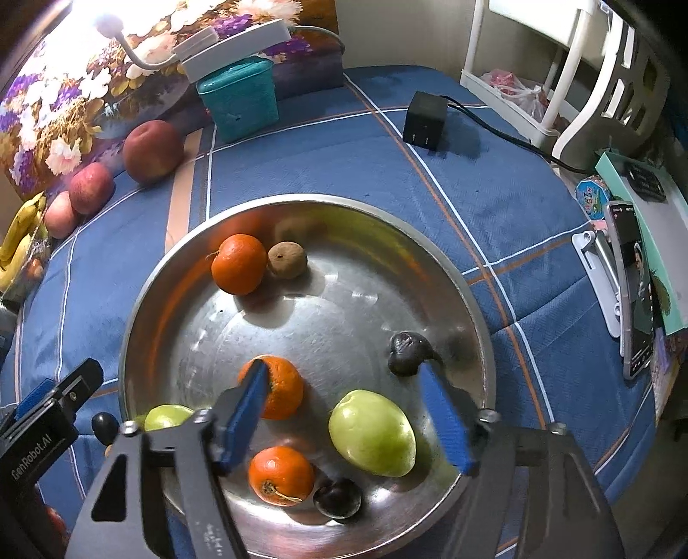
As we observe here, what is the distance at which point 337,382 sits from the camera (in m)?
0.15

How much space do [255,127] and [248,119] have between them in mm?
14

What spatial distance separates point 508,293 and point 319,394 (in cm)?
15.1

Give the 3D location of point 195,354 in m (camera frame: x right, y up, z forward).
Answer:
(-0.105, -0.042, 0.163)

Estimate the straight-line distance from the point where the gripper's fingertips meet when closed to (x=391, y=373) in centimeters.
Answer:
4.0

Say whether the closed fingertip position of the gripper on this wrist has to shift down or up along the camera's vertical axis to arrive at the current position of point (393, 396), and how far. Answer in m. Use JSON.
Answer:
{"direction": "down", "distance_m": 0.025}

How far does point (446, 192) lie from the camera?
20.5 centimetres

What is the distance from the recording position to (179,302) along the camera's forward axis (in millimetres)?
165

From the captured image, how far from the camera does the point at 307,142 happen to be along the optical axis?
0.769 ft

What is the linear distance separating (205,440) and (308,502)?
108 mm

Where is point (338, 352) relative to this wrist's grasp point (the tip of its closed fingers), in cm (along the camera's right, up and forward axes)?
(-0.4, 0.1, 3.2)

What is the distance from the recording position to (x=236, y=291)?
160mm

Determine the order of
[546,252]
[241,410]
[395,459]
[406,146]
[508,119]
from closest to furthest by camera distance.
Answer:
[241,410] → [395,459] → [546,252] → [406,146] → [508,119]

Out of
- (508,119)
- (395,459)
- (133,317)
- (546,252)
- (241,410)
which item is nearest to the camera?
(241,410)

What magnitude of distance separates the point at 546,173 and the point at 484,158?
94mm

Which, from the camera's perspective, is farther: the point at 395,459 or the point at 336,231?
the point at 336,231

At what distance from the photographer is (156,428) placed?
0.11 metres

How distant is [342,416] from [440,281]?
0.303 ft

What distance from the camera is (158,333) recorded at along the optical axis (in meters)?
0.15

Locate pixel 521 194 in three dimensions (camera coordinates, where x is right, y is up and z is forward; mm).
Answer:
(179, 101, 206)

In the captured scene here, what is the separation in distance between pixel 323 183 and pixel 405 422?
0.623 ft

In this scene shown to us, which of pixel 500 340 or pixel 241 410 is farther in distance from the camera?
pixel 500 340

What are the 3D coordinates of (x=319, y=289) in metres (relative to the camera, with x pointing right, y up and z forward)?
(-0.016, 0.004, 0.177)

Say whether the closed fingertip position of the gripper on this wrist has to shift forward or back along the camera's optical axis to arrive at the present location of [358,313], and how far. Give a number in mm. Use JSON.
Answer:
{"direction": "forward", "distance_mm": 41}

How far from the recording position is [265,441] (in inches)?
5.59

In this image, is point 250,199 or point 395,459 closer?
point 395,459

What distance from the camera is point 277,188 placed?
210 mm
